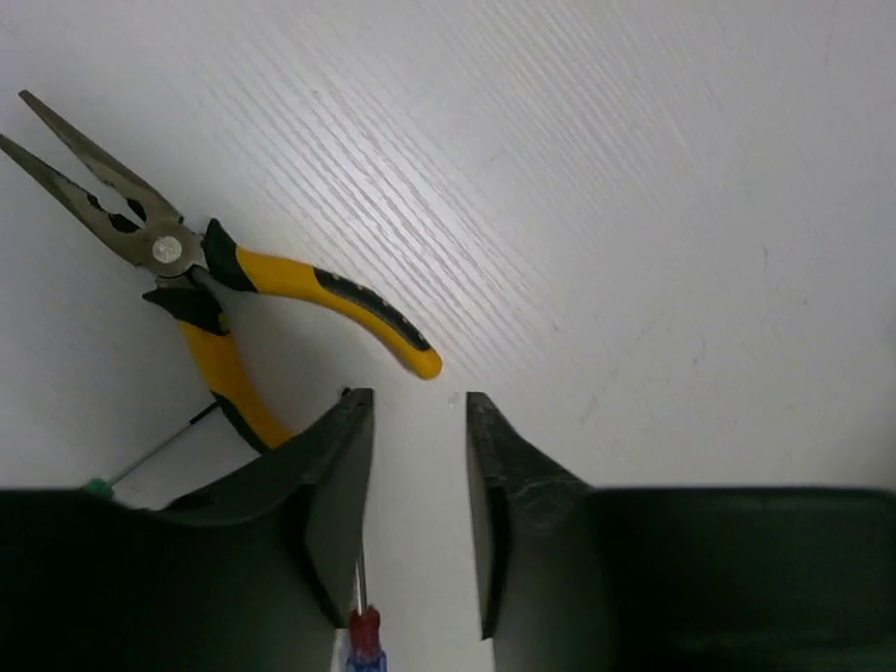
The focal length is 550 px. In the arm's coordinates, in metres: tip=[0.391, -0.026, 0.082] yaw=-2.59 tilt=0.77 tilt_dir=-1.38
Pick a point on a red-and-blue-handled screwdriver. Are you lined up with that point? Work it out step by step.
Red-and-blue-handled screwdriver: at (367, 637)
Going straight down, the gripper lands at: (367, 355)
Gap right in the picture ≈ -0.004 m
Gap up in the picture ≈ -0.119 m
Picture right, in the arm's axes = (cos(yaw), sin(yaw)) = (cos(-2.59), sin(-2.59)) = (-0.852, -0.524)
Picture up, in the arm's axes = (-sin(yaw), cos(yaw)) = (0.524, -0.852)
Move = gap right × picture right + gap up × picture up = -0.004 × (-0.852, -0.524) + (-0.119) × (0.524, -0.852) = (-0.059, 0.103) m
Target = tip + move = (0.391, -0.026) + (-0.059, 0.103) = (0.332, 0.077) m
Distance to move = √((-0.059)² + 0.103²) = 0.119 m
Lined up (within 0.02 m)? 0.119 ≥ 0.02, so no
